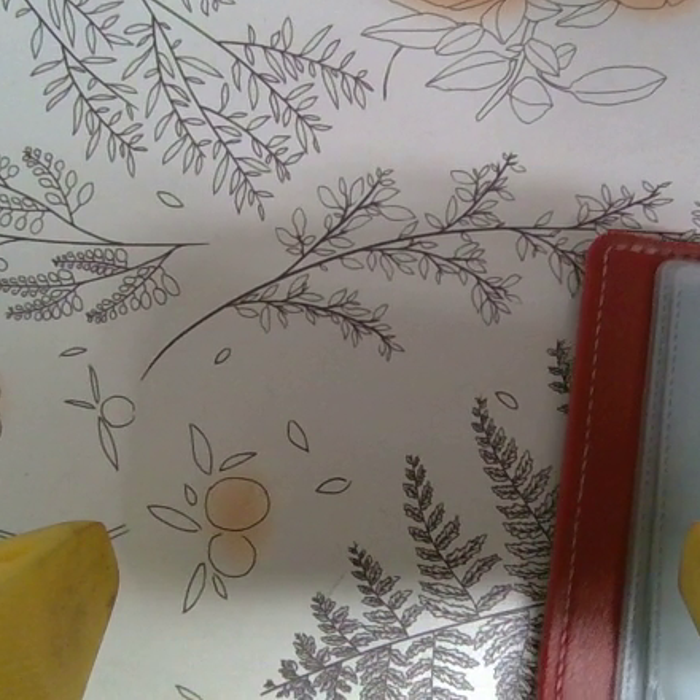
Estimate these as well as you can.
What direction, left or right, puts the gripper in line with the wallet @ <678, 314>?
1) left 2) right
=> 2
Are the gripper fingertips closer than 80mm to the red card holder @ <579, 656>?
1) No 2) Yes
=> 2
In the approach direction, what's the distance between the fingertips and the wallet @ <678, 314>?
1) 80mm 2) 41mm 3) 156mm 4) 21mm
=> 2
